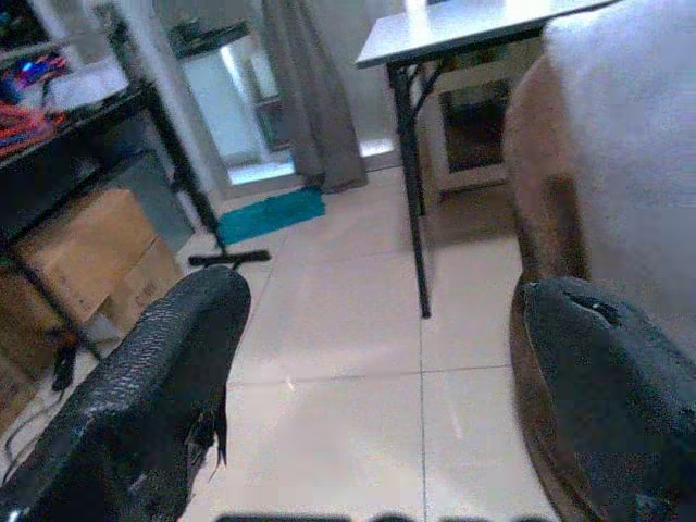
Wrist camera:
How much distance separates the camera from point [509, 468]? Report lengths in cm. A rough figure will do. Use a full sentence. Looking through the camera, point [509, 468] is about 88 cm away.
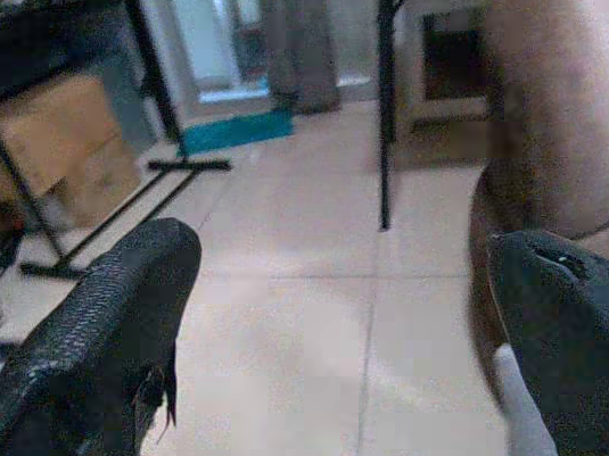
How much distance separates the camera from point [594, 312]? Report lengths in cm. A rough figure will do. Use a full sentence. Looking through the camera, point [594, 312] is about 7 cm away.
